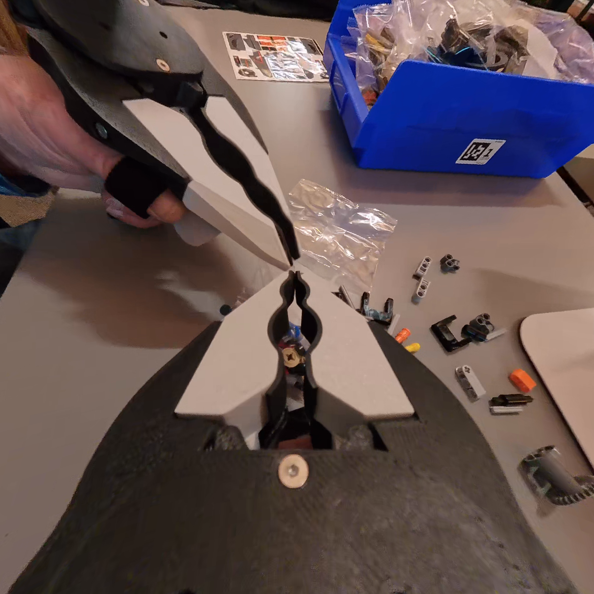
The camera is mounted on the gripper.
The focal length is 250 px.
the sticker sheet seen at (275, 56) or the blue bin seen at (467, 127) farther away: the sticker sheet
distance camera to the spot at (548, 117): 25 cm
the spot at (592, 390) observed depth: 20 cm
